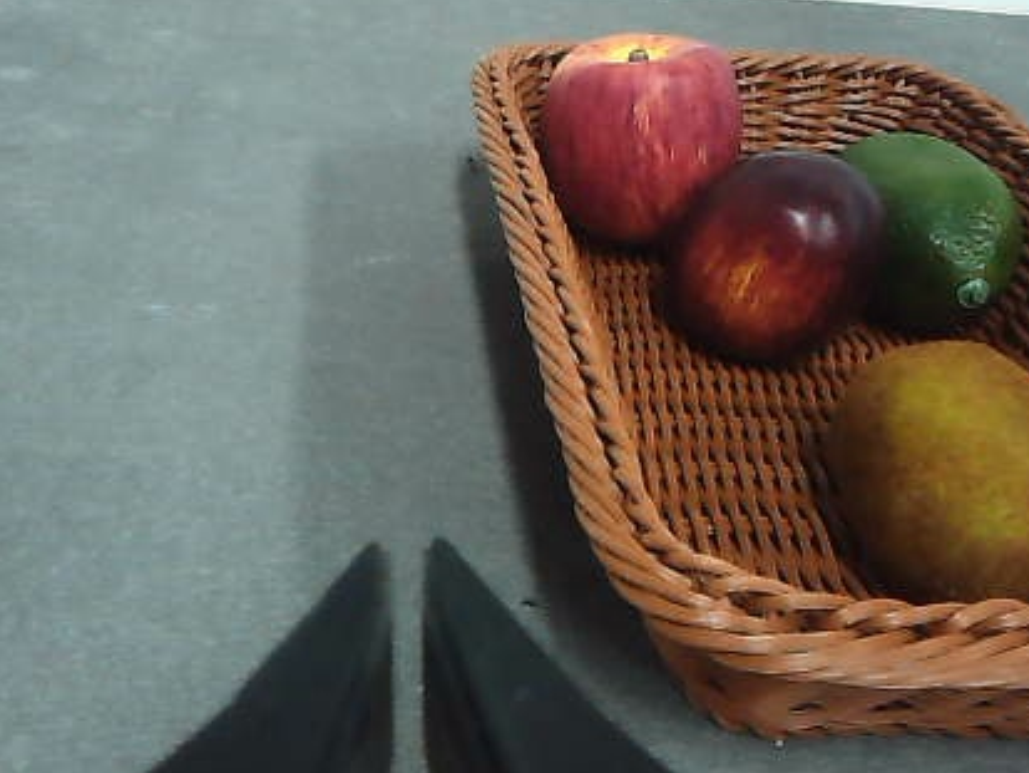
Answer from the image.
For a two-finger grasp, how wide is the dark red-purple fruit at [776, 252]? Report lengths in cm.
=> Something like 6.8 centimeters.
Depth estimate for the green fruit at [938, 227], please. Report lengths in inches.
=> 13.6 inches from the camera.
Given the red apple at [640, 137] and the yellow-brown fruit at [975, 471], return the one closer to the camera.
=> The yellow-brown fruit is nearer.
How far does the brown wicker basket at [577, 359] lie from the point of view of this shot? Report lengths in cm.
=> Somewhere near 26.2 centimeters.
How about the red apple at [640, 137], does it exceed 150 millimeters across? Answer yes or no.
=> no
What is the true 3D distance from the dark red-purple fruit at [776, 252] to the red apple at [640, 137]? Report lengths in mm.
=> I'd say 67 millimeters.
